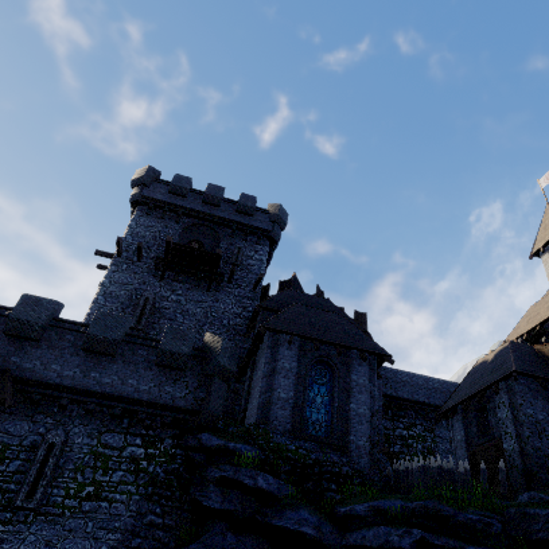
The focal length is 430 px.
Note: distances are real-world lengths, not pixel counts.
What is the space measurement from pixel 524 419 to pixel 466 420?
4.46 m

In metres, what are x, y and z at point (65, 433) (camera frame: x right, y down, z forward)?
(-7.91, 6.10, 17.43)

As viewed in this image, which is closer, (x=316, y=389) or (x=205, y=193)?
(x=316, y=389)

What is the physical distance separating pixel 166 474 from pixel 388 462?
1405cm

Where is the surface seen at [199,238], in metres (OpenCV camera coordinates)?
(-5.24, -2.58, 31.61)

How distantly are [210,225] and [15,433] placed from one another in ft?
61.0

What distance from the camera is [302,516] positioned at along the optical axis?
51.2 ft

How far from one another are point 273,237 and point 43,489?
21.2m

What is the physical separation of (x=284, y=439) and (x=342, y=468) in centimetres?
280

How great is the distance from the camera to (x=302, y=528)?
15.2 meters

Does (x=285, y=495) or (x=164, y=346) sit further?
(x=164, y=346)

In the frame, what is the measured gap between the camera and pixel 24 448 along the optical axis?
16.9 meters

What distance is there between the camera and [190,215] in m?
32.1

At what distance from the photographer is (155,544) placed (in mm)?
16037

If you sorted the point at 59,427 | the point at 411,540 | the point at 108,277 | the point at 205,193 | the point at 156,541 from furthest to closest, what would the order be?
the point at 205,193
the point at 108,277
the point at 59,427
the point at 156,541
the point at 411,540

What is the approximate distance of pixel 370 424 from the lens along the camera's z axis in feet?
67.1

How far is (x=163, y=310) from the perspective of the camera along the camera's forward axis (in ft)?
90.5

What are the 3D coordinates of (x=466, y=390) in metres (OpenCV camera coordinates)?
(11.07, 6.69, 23.96)

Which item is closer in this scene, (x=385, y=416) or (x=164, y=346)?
(x=164, y=346)

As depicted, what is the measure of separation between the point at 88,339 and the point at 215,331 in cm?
970

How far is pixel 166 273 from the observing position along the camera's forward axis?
2911cm

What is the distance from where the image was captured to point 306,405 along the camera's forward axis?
2024 centimetres

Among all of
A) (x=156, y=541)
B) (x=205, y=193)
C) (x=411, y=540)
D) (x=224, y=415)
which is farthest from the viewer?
(x=205, y=193)
